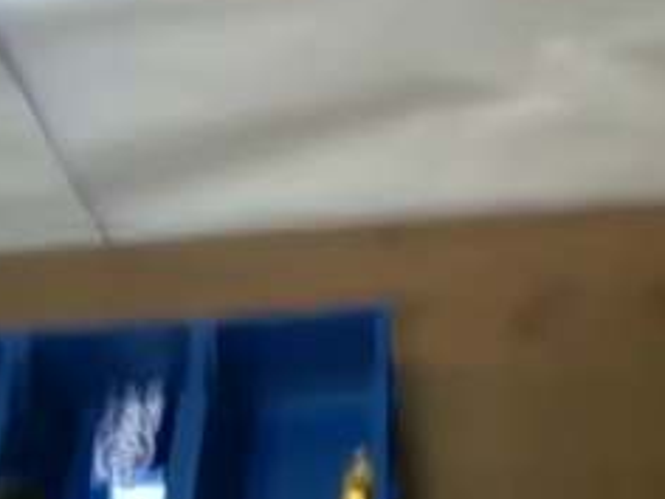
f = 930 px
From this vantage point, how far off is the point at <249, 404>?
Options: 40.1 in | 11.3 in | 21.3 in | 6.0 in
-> 21.3 in
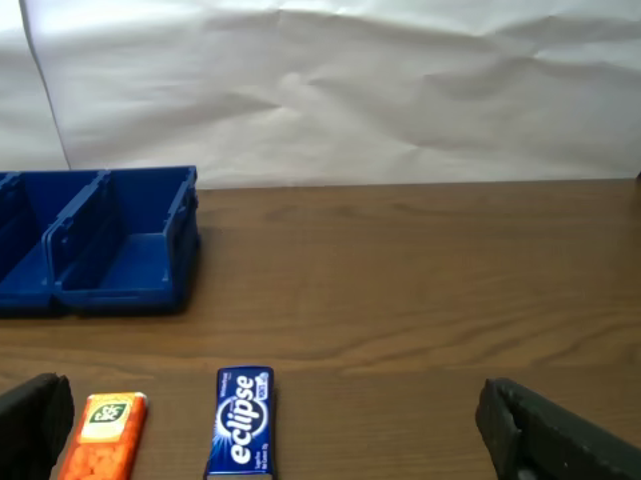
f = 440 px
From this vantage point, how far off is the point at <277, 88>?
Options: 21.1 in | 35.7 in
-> 21.1 in
